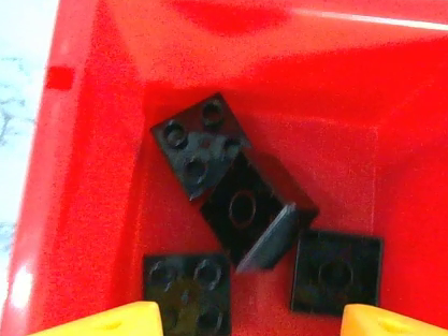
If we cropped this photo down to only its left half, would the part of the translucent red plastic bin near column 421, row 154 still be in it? No.
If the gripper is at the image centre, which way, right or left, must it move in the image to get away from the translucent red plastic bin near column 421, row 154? Left.
